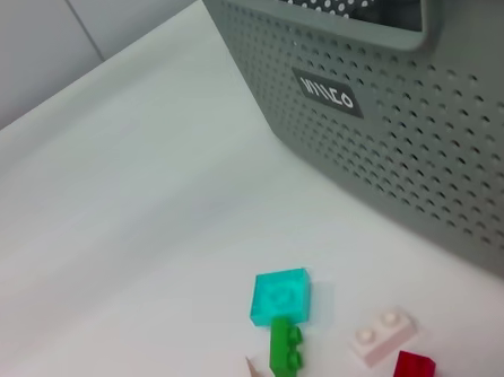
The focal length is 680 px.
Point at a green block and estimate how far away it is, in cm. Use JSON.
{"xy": [285, 349], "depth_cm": 36.1}
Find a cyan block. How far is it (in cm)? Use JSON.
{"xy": [281, 298], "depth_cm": 39.8}
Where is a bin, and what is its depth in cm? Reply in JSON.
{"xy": [396, 95], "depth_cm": 31.3}
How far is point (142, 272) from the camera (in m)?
0.490
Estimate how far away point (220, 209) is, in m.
0.505
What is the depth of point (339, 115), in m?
0.380
